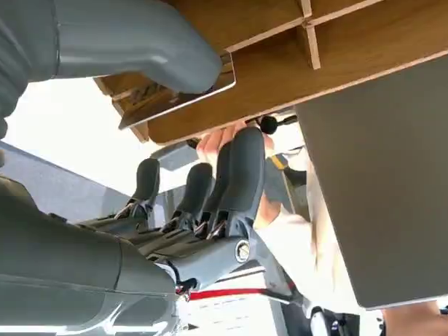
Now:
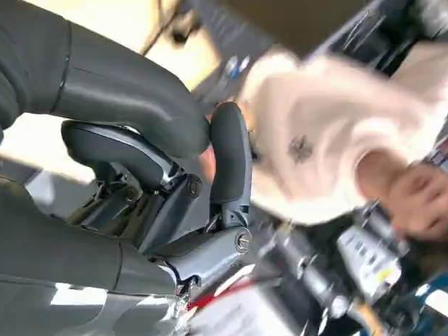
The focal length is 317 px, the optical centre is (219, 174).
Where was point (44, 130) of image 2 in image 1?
[113, 161]
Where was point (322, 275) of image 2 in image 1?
[329, 327]
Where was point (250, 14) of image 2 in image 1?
[337, 203]
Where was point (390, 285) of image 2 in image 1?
out of view
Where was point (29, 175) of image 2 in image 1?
hidden
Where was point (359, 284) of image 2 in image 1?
out of view
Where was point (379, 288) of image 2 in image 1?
out of view
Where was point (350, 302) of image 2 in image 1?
out of view
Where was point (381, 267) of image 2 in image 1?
out of view
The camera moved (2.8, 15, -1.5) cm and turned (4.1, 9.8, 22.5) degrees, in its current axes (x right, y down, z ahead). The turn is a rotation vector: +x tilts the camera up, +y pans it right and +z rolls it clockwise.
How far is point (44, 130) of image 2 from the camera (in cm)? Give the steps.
In image 1: (113, 161)
Lens distortion: small
Corrected for the turn = (113, 161) rotated by (-4.1, -9.8, -22.5) degrees = (57, 239)
Shift in y = 239 − 130 = 109 px
Pixels from centre = 239 − 174 = 65 px
Depth = (focal length × move down − pixels from centre × move ahead) / shift = (317 × 15 − 65 × (-1.5)) / 109 = (4755 − (-97.5)) / 109 = 4852.5 / 109 = 44.5 cm
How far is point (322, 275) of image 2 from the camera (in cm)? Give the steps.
In image 1: (329, 327)
Lens distortion: small
Corrected for the turn = (329, 327) rotated by (-4.1, -9.8, -22.5) degrees = (327, 303)
Shift in y = 303 − 275 = 28 px
Pixels from centre = 303 − 174 = 129 px
Depth = (focal length × move down − pixels from centre × move ahead) / shift = (317 × 15 − 129 × (-1.5)) / 28 = (4755 − (-193.5)) / 28 = 4948.5 / 28 = 176.7 cm
